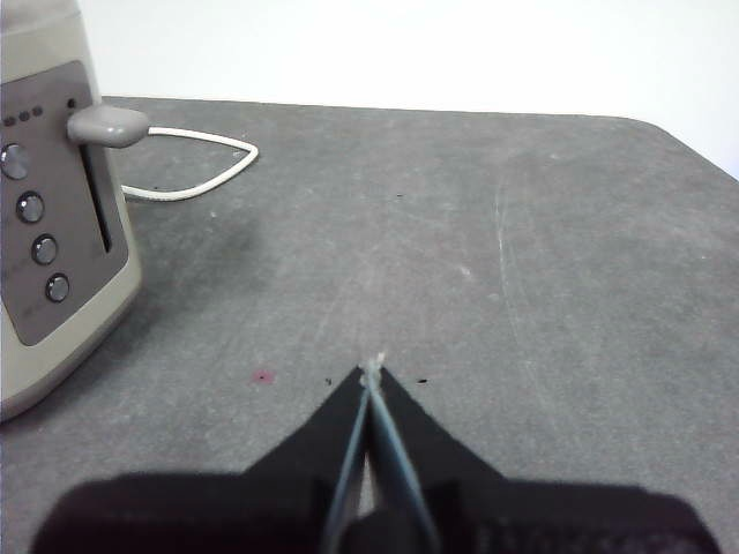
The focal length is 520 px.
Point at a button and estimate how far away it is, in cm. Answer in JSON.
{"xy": [14, 156], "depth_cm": 20.9}
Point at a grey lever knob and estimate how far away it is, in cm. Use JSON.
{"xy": [104, 126], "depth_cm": 23.1}
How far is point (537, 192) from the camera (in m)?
0.510
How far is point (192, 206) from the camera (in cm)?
45.1
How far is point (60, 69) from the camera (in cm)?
22.6
